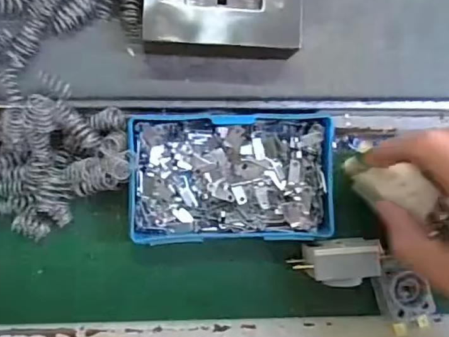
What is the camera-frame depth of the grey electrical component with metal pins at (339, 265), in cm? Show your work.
Edges: (285, 261), (380, 261)
Physical size across the line of sight ≈ 5.4 cm
Apparent size = 380 - 285 = 95 px
Focal length ≈ 500 px
Depth = focal length × physical size / apparent size = 500 × 5.4 / 95 = 28.4 cm
